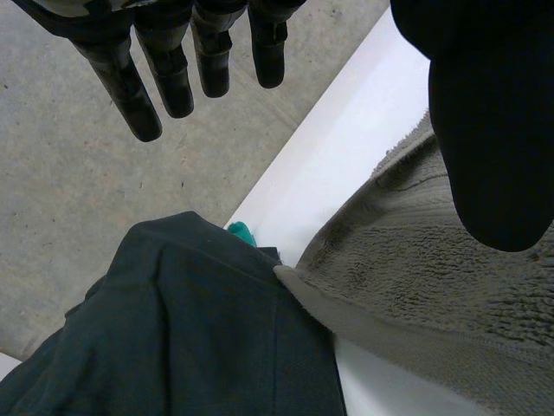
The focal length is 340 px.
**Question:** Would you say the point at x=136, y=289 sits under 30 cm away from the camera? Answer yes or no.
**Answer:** yes

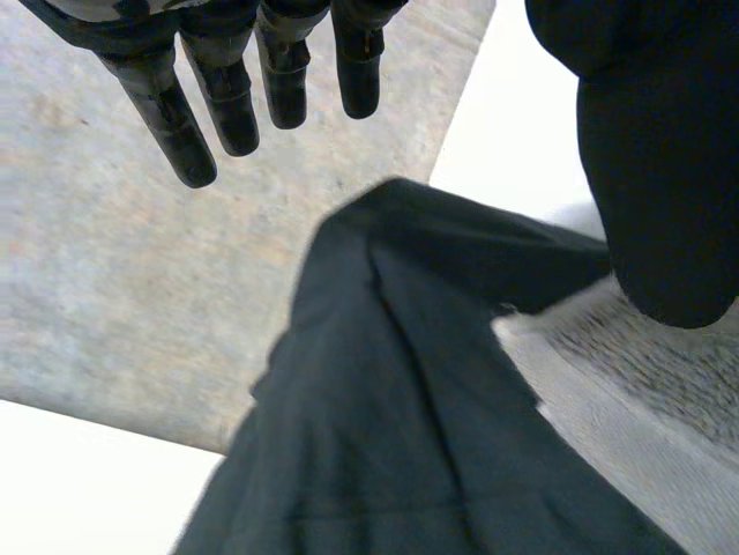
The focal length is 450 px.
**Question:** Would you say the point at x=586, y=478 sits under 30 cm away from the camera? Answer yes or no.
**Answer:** yes

